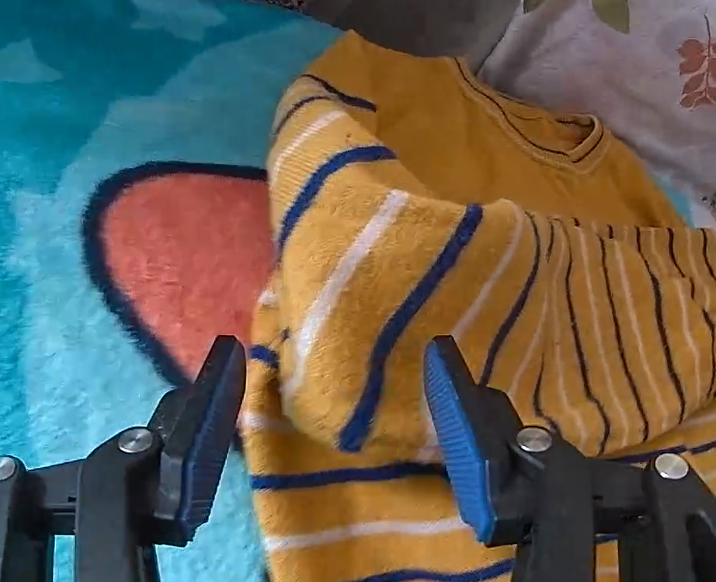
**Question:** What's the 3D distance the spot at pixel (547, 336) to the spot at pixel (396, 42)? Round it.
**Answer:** roughly 26 cm

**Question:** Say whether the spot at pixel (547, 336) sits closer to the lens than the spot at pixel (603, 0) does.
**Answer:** yes

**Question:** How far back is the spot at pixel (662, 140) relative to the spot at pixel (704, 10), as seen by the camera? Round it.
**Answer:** 12 cm more distance.

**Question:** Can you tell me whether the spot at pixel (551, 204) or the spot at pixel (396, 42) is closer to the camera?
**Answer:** The spot at pixel (551, 204), I think.

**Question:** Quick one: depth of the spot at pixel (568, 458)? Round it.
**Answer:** 7 cm or so.

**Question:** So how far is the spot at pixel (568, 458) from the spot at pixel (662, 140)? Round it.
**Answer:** It comes to 39 cm.

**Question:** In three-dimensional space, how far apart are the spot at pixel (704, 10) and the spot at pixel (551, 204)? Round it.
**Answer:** I get 20 cm.

